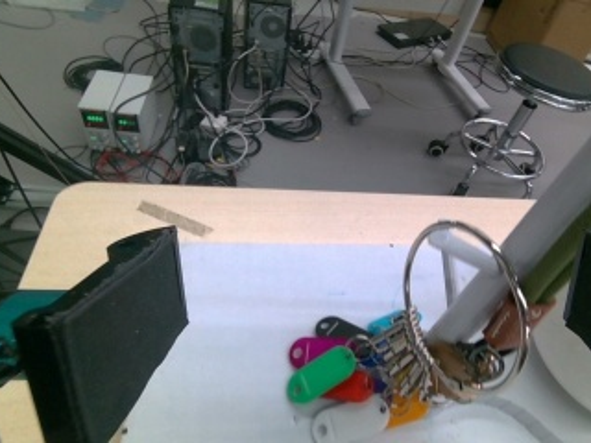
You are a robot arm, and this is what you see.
To put a marker next to the round black stool located at (x=547, y=76) on the side nearest the green tag located at (x=327, y=371), should it go on the left or right of the round black stool located at (x=547, y=76) in the photo? Return JSON.
=> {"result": "left"}
Dragging the round black stool located at (x=547, y=76) to the right in the image: toward the centre or away from the centre? Return JSON.
=> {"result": "away from the centre"}
Would the round black stool located at (x=547, y=76) need a longer hook than the green tag located at (x=327, y=371) to pull it in to the camera? Return JSON.
=> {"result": "yes"}
